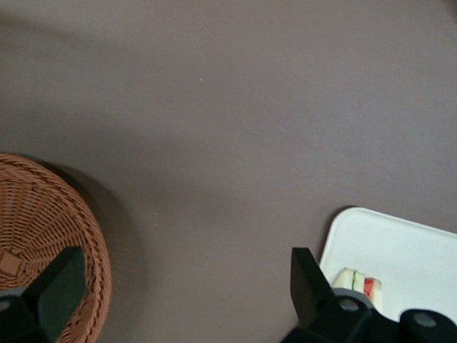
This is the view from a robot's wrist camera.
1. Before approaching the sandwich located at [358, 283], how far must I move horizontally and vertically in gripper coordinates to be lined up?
It's 19 cm right and 17 cm down.
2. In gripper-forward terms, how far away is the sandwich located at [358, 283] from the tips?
Looks like 25 cm.
